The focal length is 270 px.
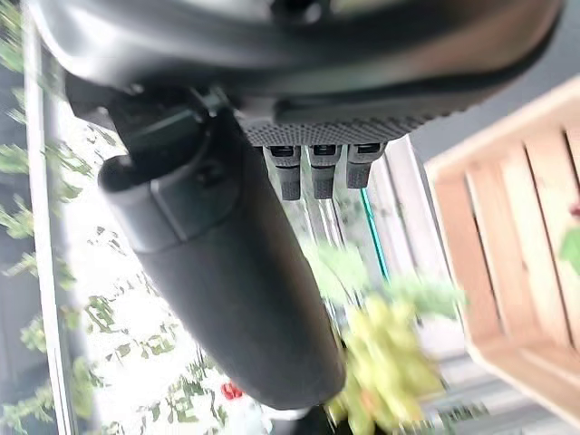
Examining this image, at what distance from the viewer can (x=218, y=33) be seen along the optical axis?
4.0 cm

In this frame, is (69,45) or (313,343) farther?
(313,343)

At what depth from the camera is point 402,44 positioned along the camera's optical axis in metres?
0.04

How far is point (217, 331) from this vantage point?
0.07 m

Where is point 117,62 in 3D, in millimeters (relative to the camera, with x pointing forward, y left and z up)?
(43, 27, 25)

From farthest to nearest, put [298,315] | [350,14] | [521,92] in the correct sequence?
[521,92] > [298,315] > [350,14]

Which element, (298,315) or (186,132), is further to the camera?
(298,315)

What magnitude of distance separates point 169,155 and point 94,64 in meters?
0.02

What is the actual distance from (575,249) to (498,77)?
1.264ft

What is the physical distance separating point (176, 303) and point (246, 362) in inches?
1.00

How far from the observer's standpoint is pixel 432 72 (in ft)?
0.15

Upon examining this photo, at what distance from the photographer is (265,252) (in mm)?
61

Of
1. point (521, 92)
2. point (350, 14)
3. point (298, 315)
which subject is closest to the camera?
point (350, 14)

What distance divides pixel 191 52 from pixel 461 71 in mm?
44

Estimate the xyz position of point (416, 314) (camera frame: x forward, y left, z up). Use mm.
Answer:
(303, -141, -98)

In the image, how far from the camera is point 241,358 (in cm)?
7.2

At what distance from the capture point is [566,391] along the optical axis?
35.0 cm

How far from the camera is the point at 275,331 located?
70mm

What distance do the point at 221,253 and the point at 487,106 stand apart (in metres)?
0.61

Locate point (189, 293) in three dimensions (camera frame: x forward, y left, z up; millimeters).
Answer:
(61, 22, -15)

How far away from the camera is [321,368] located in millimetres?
85

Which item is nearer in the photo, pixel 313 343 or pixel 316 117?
pixel 316 117

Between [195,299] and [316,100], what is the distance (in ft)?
0.16
